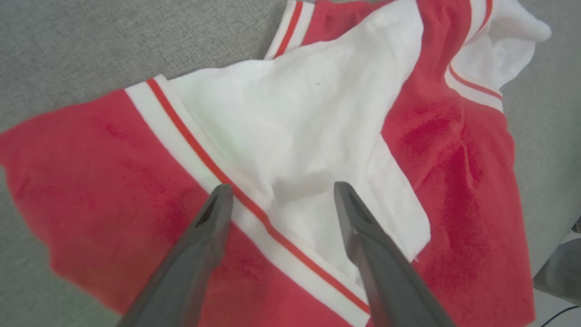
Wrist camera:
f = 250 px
depth of point column 86, row 177
Answer in centimeters. approx. 10.0 cm
Estimate depth: point column 427, row 29. Answer in centimeters. approx. 12.3 cm
How much more remote from the camera is point column 541, row 186 than point column 84, row 238, in centimeters? approx. 12.7 cm
Which has the larger distance to the camera, point column 284, row 257 or point column 405, row 114? point column 405, row 114
I'm wondering how far point column 284, row 257 is from point column 84, row 238. Answer in centimeters. approx. 8.2 cm
What's the depth to point column 418, row 62, in centimeters? approx. 12.7 cm
